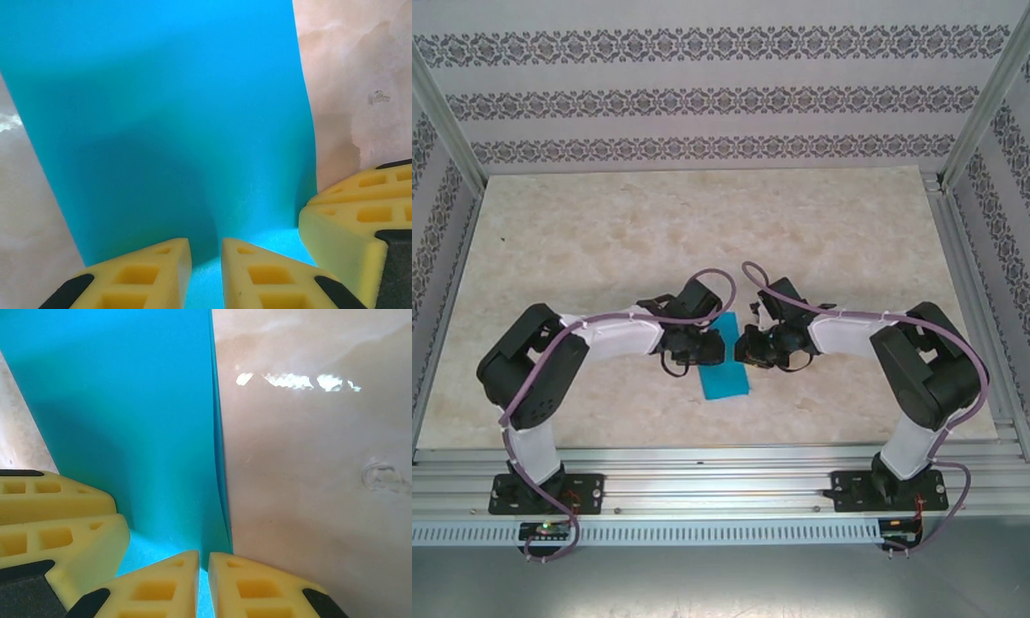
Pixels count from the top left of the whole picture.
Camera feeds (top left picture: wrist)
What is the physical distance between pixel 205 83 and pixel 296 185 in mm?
58

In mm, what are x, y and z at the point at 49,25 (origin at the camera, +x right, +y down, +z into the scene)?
(-38, -32, 62)

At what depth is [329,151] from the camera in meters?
0.108

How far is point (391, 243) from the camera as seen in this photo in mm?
63

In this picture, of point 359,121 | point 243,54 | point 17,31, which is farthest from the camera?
point 359,121

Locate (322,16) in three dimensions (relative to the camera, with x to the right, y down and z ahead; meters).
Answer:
(0.044, -0.051, 0.091)

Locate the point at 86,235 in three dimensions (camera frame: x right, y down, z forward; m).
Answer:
(-0.035, 0.024, 0.077)

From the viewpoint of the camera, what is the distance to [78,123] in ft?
0.228

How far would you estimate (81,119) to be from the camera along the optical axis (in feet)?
0.228

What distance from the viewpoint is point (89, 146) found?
0.072 m

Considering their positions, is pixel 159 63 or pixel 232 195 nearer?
pixel 159 63

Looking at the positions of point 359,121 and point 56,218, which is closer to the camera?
point 56,218

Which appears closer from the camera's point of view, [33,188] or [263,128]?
[33,188]

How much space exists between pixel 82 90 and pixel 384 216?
0.098 metres

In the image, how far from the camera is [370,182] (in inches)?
4.09

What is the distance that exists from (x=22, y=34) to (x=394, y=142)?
0.154 meters

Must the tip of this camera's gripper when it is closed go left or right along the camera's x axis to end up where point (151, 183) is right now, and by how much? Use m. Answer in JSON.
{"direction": "left", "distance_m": 0.017}

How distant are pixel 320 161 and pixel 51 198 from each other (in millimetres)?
100

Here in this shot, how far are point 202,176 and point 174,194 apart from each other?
0.038 ft

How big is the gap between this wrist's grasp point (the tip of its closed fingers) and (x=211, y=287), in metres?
0.020

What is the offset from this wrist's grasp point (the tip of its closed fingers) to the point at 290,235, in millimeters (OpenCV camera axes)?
(38, 1, 17)

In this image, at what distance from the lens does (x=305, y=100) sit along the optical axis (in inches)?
3.82

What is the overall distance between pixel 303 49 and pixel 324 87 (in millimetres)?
18

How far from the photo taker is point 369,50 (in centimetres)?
10.4

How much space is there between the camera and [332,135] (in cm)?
10.7

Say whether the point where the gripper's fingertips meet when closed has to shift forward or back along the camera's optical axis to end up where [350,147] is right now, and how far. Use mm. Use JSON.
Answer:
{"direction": "forward", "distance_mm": 19}

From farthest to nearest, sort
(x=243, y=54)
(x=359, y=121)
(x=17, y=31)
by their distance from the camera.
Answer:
(x=359, y=121)
(x=243, y=54)
(x=17, y=31)
